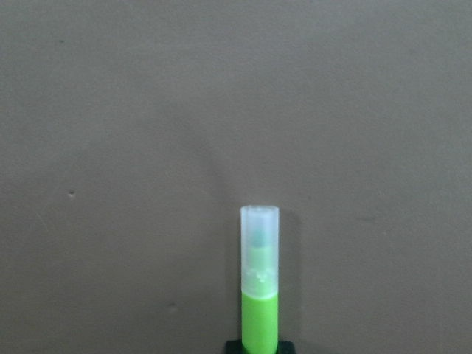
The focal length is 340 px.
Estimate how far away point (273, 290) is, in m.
0.144
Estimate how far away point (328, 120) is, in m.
0.145
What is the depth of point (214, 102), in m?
0.144
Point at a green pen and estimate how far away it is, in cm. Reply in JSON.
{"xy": [259, 219], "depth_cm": 13.7}
